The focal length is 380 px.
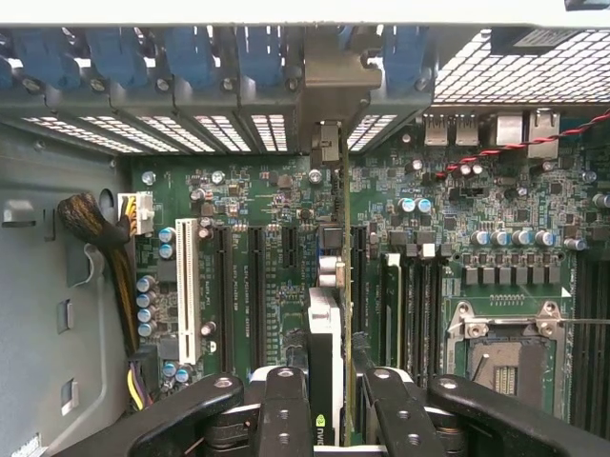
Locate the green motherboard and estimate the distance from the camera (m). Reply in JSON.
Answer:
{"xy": [249, 190], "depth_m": 0.227}

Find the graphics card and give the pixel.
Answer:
(326, 319)

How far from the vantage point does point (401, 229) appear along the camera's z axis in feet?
0.754

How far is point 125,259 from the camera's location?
0.209 m

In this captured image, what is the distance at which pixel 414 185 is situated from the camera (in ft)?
0.750

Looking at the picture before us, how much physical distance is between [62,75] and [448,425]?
0.471ft

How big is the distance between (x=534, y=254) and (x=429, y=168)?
0.279 feet

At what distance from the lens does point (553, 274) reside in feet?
0.744

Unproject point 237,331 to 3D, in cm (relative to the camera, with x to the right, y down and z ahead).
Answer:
(-4.1, 6.1, 23.1)

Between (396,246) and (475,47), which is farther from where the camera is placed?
(396,246)

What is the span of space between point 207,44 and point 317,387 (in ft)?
0.370

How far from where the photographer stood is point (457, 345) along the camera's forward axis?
0.768 ft

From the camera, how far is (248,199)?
22.7 centimetres

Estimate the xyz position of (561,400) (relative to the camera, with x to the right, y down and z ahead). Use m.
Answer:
(0.165, 0.107, 0.238)

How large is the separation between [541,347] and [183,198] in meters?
0.242

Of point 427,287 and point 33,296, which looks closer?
point 33,296

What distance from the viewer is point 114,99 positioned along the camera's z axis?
0.116m

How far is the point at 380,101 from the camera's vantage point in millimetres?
119
